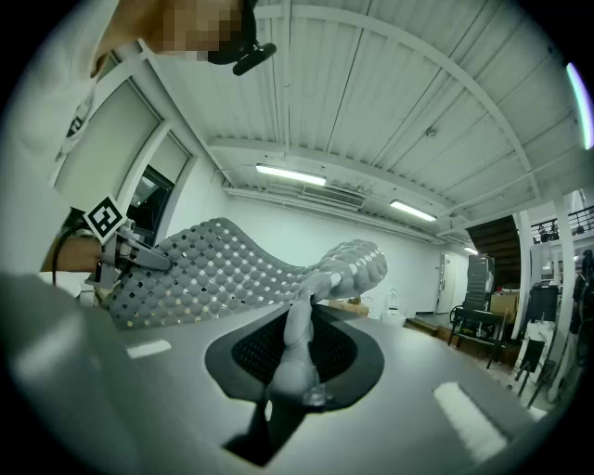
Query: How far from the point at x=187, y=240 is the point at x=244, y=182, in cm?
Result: About 335 cm
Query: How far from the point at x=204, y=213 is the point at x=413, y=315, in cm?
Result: About 586 cm
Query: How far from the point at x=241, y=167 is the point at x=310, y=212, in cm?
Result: About 182 cm
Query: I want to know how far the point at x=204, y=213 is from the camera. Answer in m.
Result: About 2.49 m
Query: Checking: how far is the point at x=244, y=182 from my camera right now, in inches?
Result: About 125 in
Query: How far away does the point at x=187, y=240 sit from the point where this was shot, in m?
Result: About 0.27 m
